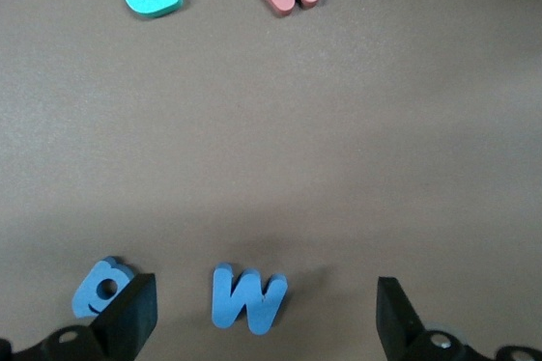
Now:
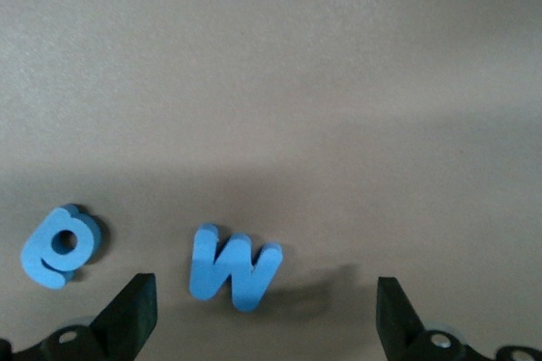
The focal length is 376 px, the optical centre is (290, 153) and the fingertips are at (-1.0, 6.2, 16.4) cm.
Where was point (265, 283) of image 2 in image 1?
[275, 308]
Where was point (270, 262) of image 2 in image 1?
[277, 290]
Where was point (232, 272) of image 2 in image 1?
[246, 302]
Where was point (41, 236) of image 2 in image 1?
[87, 286]
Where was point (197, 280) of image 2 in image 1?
[218, 311]
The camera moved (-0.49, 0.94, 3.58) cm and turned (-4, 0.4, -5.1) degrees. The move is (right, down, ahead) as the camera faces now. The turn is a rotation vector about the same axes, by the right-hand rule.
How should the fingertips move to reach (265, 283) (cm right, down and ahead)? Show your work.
Match in image 1: (275, 308)
Lens distortion: small
Corrected for the turn = (275, 308) rotated by (4, -0.4, 5.1) degrees = (261, 276)
Disparity in y = 276 - 283 = -7 px, too small to triangulate
Depth by eye ≈ 16.1 cm
Right of the camera = (x - centre x) · depth / focal length = (265 - 290) · 16.1 / 376 = -1.1 cm
Down from the camera = (y - centre y) · depth / focal length = (283 - 153) · 16.1 / 376 = 5.6 cm
From the fingertips = (right, down, depth) - fingertips = (-1.1, 5.6, 16.1) - (-1.0, 6.2, 16.4) = (-0.1, -0.6, -0.3) cm
Between the fingers? yes
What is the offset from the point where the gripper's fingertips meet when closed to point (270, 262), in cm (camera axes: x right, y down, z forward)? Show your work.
Match in image 1: (277, 290)
Lens distortion: small
Corrected for the turn = (277, 290) rotated by (4, -0.4, 5.1) degrees = (264, 259)
Disparity in x = 264 - 270 = -6 px, too small to triangulate
Depth by eye ≈ 16.0 cm
Right of the camera = (x - centre x) · depth / focal length = (270 - 290) · 16.0 / 376 = -0.9 cm
Down from the camera = (y - centre y) · depth / focal length = (262 - 153) · 16.0 / 376 = 4.6 cm
From the fingertips = (right, down, depth) - fingertips = (-0.9, 4.6, 16.0) - (-1.0, 6.2, 16.4) = (0.1, -1.6, -0.4) cm
Between the fingers? maybe
